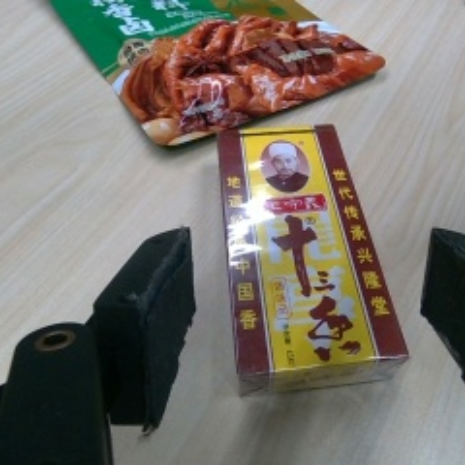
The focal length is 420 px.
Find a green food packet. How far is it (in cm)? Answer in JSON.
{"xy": [208, 62], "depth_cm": 25.7}
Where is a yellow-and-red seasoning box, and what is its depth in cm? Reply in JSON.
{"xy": [316, 332], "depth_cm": 14.4}
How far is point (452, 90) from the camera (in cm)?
27.1
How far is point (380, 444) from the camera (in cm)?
14.7
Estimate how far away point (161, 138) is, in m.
0.221
